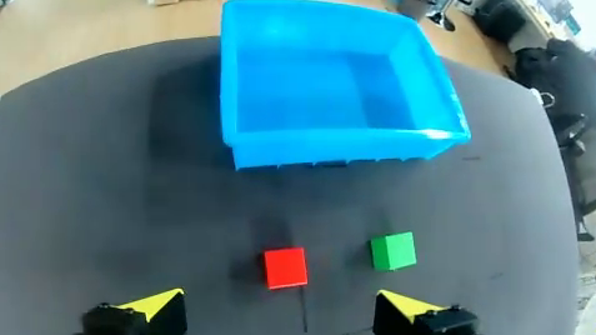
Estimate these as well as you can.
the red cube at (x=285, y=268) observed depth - 0.195 m
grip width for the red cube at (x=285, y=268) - 0.034 m
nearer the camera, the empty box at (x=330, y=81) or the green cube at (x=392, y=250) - the green cube
